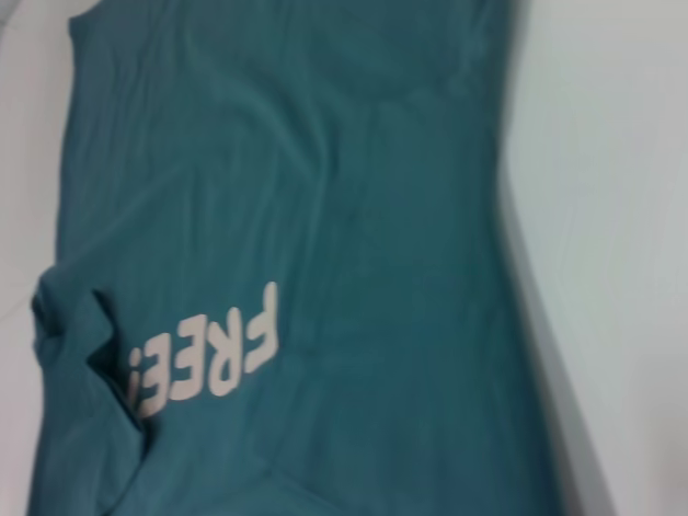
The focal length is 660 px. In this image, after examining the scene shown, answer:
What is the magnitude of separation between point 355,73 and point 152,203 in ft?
0.735

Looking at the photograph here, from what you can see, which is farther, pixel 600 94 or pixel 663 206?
pixel 600 94

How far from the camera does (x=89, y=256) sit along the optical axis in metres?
0.575

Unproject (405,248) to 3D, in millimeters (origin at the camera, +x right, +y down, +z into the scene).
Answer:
(28, -4, 299)

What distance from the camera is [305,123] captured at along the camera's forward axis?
0.389 metres

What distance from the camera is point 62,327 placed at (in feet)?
1.894

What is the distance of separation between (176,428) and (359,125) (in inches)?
8.43

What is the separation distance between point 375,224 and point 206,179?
187mm

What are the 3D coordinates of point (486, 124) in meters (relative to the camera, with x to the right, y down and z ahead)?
(0.061, -0.057, 0.282)

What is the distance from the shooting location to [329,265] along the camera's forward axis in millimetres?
337

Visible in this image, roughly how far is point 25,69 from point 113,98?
401mm

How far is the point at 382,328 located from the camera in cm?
29.6

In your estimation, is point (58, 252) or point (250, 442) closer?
point (250, 442)

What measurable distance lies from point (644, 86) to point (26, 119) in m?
0.834

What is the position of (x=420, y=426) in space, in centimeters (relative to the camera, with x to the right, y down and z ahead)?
(3.0, 6.7, 26.4)

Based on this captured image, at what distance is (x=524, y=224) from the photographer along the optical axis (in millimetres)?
258

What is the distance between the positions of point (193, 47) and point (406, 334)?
0.361 m

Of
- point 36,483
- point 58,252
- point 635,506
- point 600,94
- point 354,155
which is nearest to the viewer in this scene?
point 635,506

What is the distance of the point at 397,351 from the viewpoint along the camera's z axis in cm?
28.6

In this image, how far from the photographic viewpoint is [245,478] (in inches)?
13.43

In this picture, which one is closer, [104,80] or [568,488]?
[568,488]

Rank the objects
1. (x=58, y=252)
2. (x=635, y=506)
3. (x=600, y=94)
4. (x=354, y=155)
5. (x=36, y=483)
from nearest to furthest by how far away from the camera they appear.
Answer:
(x=635, y=506) → (x=600, y=94) → (x=354, y=155) → (x=36, y=483) → (x=58, y=252)

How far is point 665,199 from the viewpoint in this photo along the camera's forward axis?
22.0 centimetres
